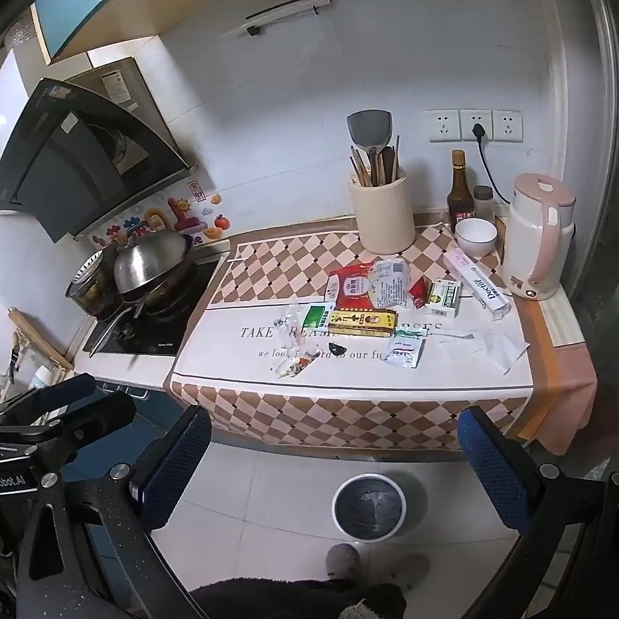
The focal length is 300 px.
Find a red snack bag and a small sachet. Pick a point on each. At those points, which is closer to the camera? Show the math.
Red snack bag: at (354, 286), depth: about 72.8 cm
Small sachet: at (402, 354), depth: about 57.8 cm
Compare the depths: 57.8 < 72.8
Closer: small sachet
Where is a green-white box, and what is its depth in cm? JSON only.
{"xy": [445, 298], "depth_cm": 62.6}
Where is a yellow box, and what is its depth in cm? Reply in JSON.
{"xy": [362, 322], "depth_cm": 65.4}
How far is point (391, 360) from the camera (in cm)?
57.6
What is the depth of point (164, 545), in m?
0.971
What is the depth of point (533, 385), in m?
0.458
